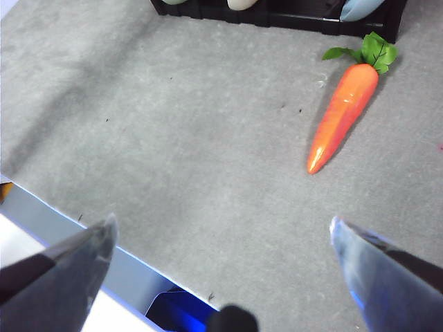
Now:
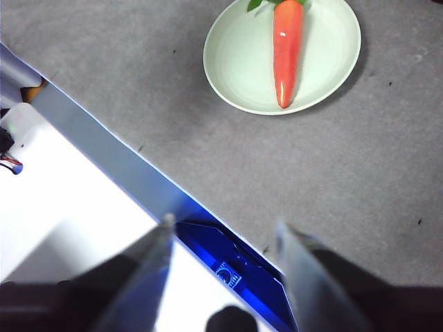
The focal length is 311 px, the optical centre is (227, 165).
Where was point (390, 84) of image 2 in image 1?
[300, 111]
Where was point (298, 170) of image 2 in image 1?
[231, 207]
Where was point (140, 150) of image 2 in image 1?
[80, 219]
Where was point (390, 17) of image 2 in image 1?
[290, 54]
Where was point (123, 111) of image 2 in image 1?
[62, 185]
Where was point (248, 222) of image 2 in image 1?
[191, 270]
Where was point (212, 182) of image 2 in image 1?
[152, 236]
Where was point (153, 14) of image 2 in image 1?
[86, 91]
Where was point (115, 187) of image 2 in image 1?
hidden
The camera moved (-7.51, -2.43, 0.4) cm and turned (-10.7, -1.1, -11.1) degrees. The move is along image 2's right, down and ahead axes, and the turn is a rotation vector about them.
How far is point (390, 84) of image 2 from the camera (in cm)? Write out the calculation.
Match in image 1: (300, 111)
Lens distortion: small
Without the rotation = (300, 111) rotated by (10.7, 1.1, 11.1) degrees = (325, 65)
Parallax in x = 325 - 390 = -65 px
Pixels from centre = 325 - 227 = 98 px
Depth = (focal length * move right - pixels from centre * move ahead) / parallax = (311 * (-7.51) - 98 * 0.4) / (-65) = (-2335.61 - 39.2) / (-65) = -2374.81 / (-65) = 36.5 cm
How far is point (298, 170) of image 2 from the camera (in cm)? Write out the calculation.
Match in image 1: (231, 207)
Lens distortion: small
Without the rotation = (231, 207) rotated by (10.7, 1.1, 11.1) degrees = (234, 150)
Parallax in x = 234 - 298 = -64 px
Pixels from centre = 234 - 227 = 7 px
Depth = (focal length * move right - pixels from centre * move ahead) / parallax = (311 * (-7.51) - 7 * 0.4) / (-64) = (-2335.61 - 2.8) / (-64) = -2338.41 / (-64) = 36.5 cm
